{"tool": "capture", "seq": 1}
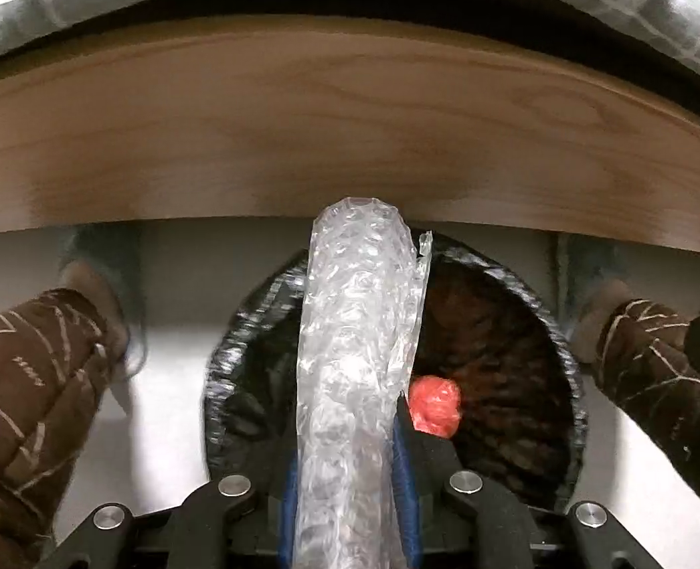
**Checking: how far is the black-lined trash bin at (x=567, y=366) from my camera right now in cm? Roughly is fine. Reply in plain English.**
Close to 28 centimeters.

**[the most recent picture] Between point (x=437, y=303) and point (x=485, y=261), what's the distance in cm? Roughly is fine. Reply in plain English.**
Best guess: 7 centimeters.

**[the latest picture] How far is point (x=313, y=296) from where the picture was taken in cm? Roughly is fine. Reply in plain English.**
Estimated at 13 centimeters.

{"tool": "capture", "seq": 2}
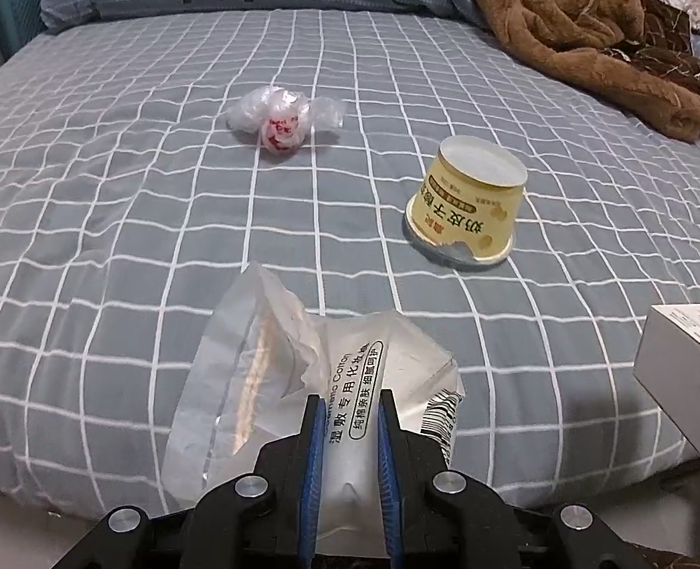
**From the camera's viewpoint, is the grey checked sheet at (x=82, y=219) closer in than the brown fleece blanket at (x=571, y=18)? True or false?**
true

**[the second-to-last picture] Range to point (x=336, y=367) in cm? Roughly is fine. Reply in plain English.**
That's 9 centimeters.

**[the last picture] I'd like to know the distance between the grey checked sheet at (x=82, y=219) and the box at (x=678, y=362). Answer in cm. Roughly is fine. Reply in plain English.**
Best guess: 40 centimeters.

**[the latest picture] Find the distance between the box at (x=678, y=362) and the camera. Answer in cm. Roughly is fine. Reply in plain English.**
About 13 centimeters from the camera.

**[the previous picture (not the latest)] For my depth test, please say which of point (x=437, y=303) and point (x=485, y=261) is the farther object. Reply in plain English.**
point (x=437, y=303)

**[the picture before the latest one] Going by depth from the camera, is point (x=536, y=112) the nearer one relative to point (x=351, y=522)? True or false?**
false

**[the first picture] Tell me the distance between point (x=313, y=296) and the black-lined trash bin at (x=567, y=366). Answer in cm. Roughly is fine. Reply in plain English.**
It comes to 24 centimeters.

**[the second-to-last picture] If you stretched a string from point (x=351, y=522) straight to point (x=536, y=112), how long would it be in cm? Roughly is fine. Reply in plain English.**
They're about 20 centimeters apart.

